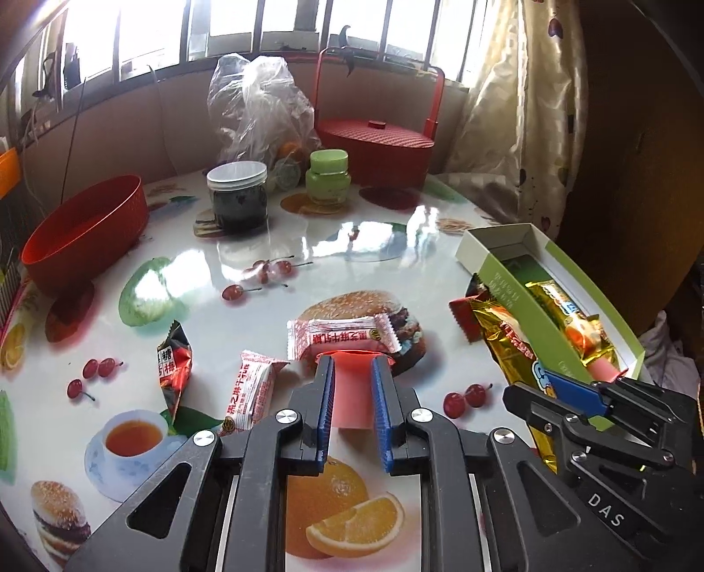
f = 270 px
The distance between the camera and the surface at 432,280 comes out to 25.4 centimeters.
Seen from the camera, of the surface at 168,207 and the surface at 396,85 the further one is the surface at 396,85.
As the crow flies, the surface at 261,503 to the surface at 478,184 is 71.5 centimeters.
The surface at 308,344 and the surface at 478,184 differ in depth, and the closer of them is the surface at 308,344.
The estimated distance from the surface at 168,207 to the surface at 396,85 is 54.5 centimeters.
